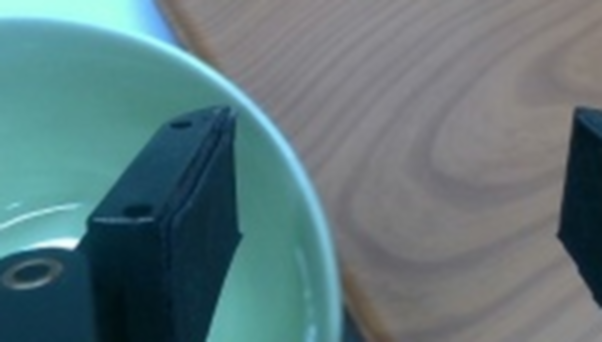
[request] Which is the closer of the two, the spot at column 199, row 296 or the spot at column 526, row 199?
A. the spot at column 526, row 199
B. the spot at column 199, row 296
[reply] B
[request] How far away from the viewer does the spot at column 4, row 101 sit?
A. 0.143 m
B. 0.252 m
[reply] A
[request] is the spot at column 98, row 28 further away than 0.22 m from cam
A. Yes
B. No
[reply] B
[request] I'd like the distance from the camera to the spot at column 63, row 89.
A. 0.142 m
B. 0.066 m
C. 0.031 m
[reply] A
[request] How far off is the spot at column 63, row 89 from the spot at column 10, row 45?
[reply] 0.015 m.
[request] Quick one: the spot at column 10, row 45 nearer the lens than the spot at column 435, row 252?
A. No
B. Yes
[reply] B
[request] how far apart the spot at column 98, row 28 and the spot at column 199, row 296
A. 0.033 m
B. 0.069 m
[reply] B
